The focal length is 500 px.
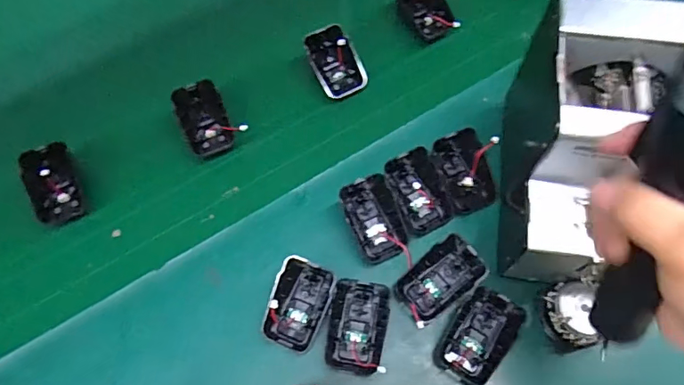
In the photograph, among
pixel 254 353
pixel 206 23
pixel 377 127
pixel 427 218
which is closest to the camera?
pixel 254 353

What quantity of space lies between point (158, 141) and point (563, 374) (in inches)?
16.32

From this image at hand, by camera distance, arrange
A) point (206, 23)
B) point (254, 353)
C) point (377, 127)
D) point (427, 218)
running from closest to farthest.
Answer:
point (254, 353) < point (427, 218) < point (377, 127) < point (206, 23)

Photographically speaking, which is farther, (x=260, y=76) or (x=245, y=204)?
(x=260, y=76)

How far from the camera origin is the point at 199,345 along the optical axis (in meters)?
0.405

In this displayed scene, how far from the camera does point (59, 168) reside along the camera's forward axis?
45.5 centimetres

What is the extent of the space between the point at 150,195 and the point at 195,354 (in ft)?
0.523

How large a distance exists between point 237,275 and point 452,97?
27.5 centimetres

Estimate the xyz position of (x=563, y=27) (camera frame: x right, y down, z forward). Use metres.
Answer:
(0.154, -0.115, 0.347)

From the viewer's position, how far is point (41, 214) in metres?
0.446

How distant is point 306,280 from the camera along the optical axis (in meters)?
0.415

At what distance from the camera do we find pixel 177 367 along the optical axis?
39.7 cm

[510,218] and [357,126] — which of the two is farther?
[357,126]

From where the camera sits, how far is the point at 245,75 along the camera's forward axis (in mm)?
526

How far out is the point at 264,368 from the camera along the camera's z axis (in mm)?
394

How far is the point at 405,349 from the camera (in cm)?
39.9

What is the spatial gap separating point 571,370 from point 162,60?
48.6cm

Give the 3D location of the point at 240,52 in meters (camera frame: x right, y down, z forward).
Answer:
(-0.109, -0.152, 0.540)

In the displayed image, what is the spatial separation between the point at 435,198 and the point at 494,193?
0.053 m

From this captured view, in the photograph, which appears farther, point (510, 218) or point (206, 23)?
point (206, 23)

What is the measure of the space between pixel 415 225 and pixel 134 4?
0.421 m

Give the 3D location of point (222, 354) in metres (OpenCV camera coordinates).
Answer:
(-0.096, 0.130, 0.402)

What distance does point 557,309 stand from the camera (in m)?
0.385
